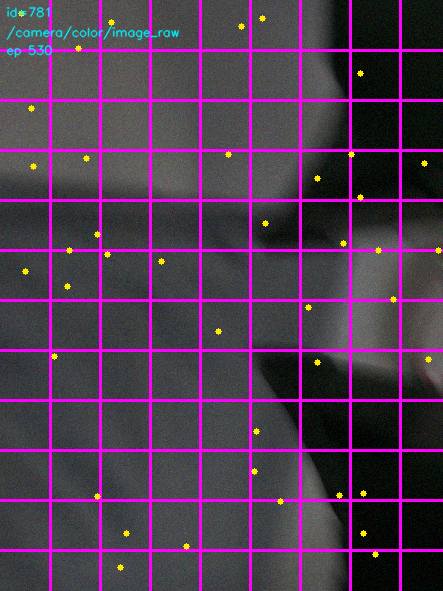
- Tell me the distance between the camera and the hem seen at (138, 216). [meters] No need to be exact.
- roughly 0.23 m
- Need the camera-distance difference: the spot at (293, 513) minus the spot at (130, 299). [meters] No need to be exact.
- roughly 0.12 m
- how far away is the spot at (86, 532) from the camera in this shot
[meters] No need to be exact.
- roughly 0.32 m
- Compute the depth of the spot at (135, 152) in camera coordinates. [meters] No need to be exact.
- roughly 0.21 m
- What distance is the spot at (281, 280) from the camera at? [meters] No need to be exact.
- roughly 0.26 m
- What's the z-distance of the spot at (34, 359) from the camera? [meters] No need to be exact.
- roughly 0.25 m
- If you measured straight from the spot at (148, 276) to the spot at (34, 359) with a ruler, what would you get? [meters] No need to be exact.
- roughly 0.10 m
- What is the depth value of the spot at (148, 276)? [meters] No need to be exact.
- roughly 0.24 m
